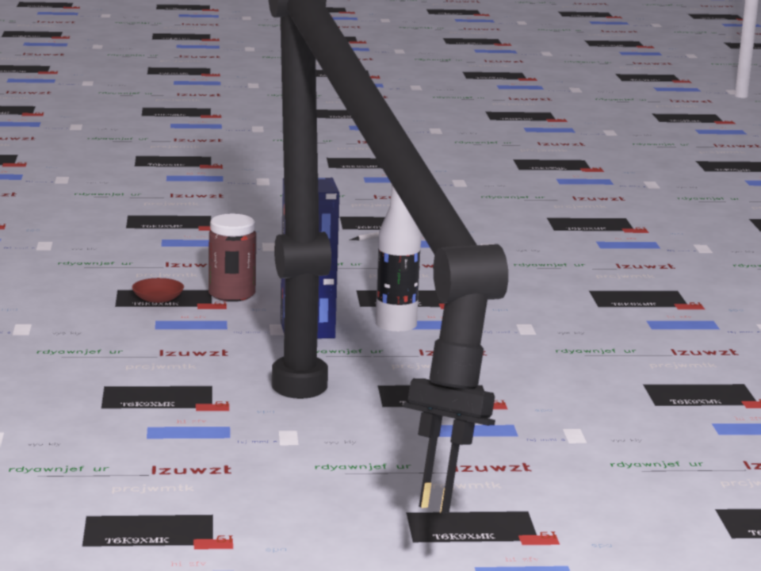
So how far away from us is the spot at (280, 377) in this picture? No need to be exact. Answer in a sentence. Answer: The distance from the camera to the spot at (280, 377) is 7ft.
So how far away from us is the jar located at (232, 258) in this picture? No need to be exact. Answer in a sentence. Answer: The distance from the camera to the jar located at (232, 258) is 8ft.
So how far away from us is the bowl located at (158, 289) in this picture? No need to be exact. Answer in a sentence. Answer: The distance from the camera to the bowl located at (158, 289) is 9ft.
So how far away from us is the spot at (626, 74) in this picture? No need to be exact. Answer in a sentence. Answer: The distance from the camera to the spot at (626, 74) is 13ft.
